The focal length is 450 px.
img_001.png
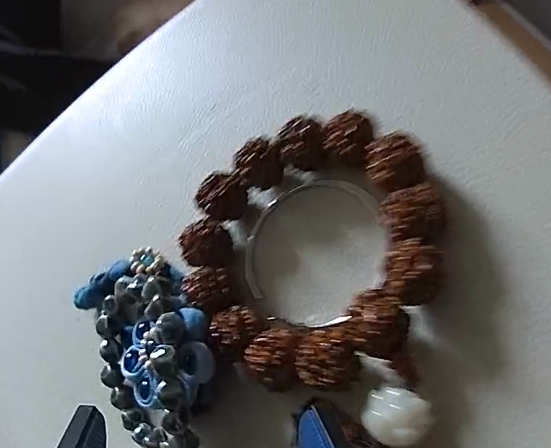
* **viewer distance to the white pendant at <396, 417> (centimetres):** 10.4
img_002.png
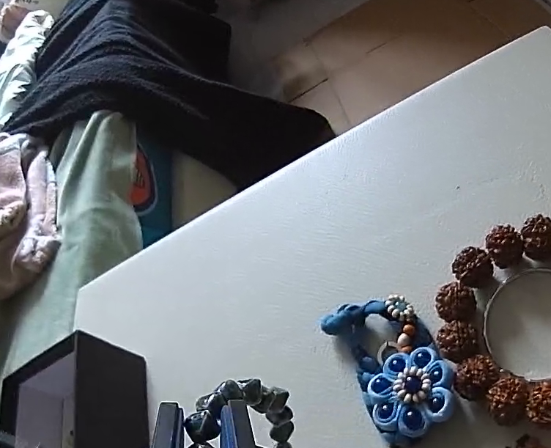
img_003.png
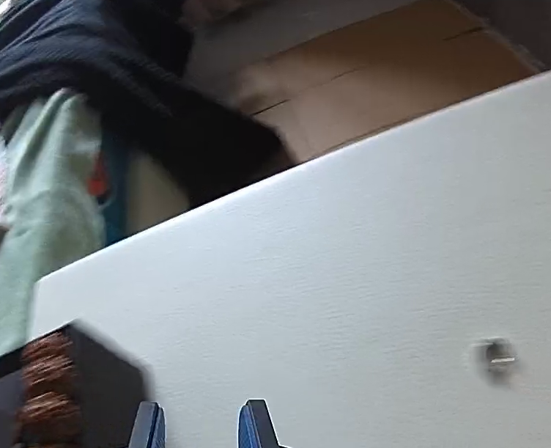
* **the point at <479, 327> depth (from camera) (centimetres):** 17.3
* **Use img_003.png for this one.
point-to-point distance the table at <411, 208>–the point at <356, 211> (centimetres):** 2.9
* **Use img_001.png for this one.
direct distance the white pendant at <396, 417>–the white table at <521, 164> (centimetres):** 8.4
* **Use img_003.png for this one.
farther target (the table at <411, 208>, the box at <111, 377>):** table
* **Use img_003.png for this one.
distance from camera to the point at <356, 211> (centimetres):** 23.1
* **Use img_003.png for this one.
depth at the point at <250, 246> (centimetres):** 24.2
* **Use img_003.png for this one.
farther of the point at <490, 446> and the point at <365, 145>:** point at <365, 145>
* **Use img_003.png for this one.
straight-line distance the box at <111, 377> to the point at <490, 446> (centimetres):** 16.3
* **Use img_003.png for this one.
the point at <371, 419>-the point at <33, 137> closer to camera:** point at <371, 419>
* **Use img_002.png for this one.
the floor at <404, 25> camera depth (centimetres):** 100.7
